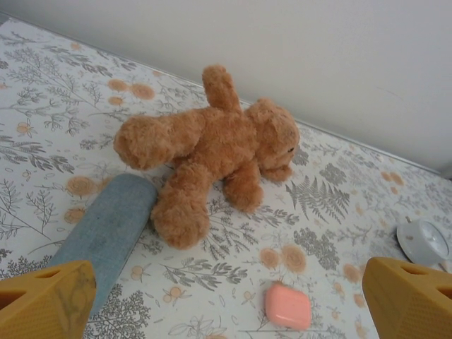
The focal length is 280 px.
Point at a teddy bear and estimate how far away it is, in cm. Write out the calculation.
Location: (214, 143)
Edges: (183, 111), (250, 213)
Apparent size = sqrt((250 - 183)^2 + (213 - 111)^2) = 122 px
Real size: about 17.2 cm
Depth = focal length * real size / apparent size = 280 * 17.2 / 122 = 39.5 cm
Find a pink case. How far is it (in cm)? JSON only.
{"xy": [287, 305], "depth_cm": 33.0}
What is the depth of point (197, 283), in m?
0.32
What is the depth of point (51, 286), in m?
0.07
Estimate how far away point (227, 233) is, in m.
0.38
